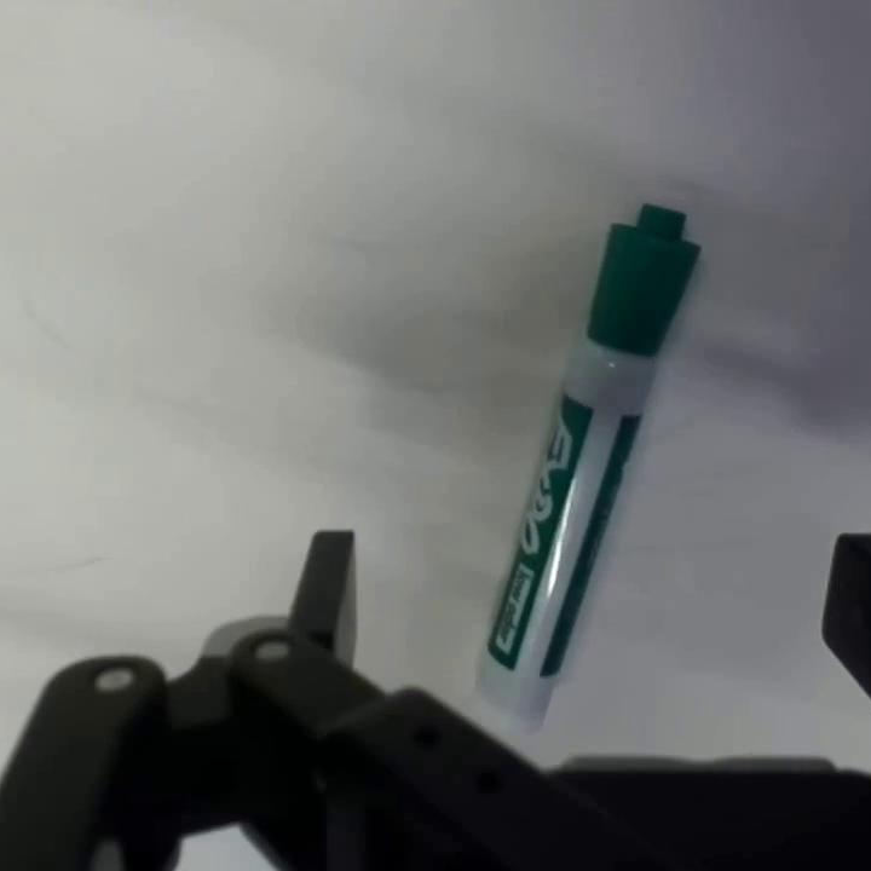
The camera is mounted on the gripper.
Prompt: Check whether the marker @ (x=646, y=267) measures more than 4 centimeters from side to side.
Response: nope

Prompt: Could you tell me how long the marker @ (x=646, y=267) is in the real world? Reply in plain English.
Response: The physical length of the marker @ (x=646, y=267) comes to roughly 12.0 centimeters.

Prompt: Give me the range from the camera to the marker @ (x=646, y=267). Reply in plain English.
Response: In this image, the depth of the marker @ (x=646, y=267) is roughly 17.9 centimeters.

